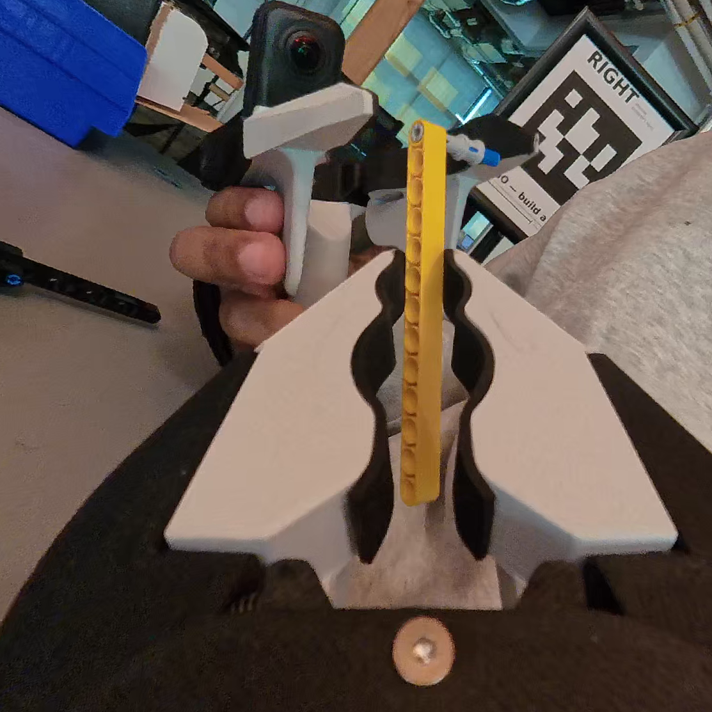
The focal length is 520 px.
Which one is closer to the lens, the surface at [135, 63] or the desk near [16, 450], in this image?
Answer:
The desk near [16, 450], by the look of it.
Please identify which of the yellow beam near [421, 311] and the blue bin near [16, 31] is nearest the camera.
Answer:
It's the yellow beam.
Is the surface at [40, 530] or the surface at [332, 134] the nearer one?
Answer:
The surface at [332, 134] sits closer.
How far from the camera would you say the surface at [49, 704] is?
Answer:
The surface at [49, 704] sits about 5.9 centimeters away.
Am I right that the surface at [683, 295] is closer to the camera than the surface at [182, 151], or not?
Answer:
yep
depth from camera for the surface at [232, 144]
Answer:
About 18.3 centimeters from the camera.
